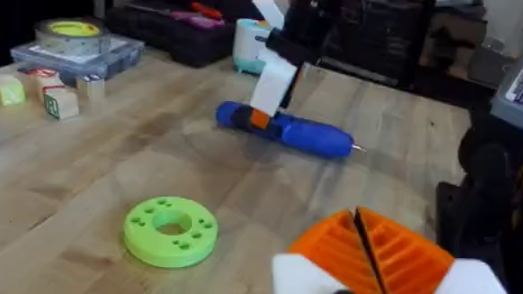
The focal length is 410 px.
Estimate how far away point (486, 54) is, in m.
1.773
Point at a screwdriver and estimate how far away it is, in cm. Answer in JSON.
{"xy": [318, 138], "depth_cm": 57.1}
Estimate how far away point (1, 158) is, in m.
0.462
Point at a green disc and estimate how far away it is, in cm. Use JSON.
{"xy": [171, 226], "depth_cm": 41.4}
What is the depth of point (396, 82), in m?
1.730
